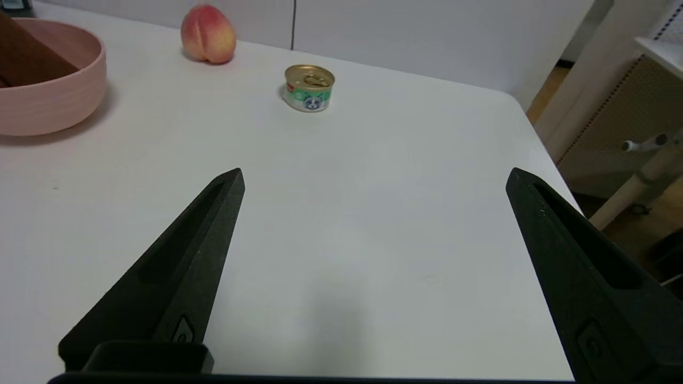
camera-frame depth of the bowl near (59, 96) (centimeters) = 31
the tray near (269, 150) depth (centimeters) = Tray not visible
